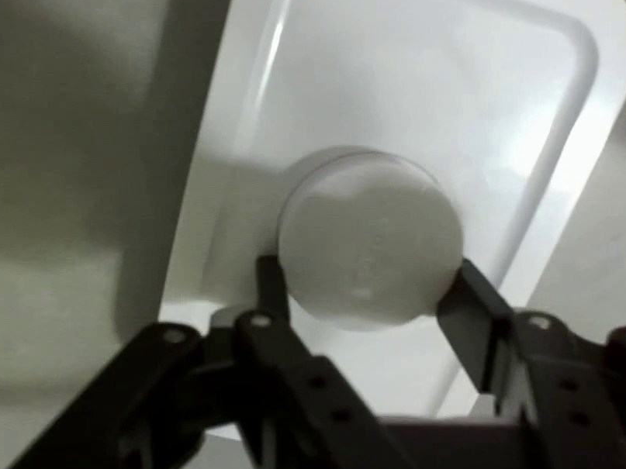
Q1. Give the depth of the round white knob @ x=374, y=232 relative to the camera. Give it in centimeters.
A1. 16.3 centimeters

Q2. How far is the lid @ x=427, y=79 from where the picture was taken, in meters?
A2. 0.166 meters

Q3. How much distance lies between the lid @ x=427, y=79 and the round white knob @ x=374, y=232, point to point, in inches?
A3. 1.8 inches

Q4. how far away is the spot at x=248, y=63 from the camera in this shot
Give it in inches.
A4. 6.1 inches

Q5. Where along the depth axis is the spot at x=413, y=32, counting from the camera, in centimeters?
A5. 16.0 centimeters

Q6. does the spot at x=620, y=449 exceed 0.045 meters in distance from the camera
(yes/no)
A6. Yes

